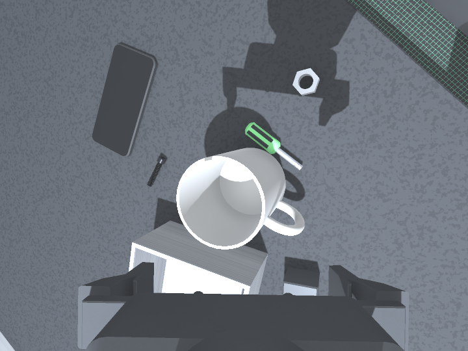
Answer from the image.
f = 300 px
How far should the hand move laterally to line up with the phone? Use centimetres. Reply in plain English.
Should be 16.2 centimetres to the left.
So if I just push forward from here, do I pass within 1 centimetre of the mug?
no
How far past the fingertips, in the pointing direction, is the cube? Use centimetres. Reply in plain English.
I'd say 18.9 centimetres.
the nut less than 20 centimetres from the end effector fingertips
no
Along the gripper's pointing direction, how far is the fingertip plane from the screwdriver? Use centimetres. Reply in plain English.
19.1 centimetres from the fingertips.
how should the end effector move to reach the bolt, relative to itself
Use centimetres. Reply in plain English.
To get to the bolt: 11.5 centimetres to the left, 6.4 centimetres up and 25.8 centimetres forward.
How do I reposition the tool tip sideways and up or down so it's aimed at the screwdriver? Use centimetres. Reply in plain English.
3.5 centimetres to the right and 9.5 centimetres up.
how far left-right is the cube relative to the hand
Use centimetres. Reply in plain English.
It's 7.4 centimetres to the right.
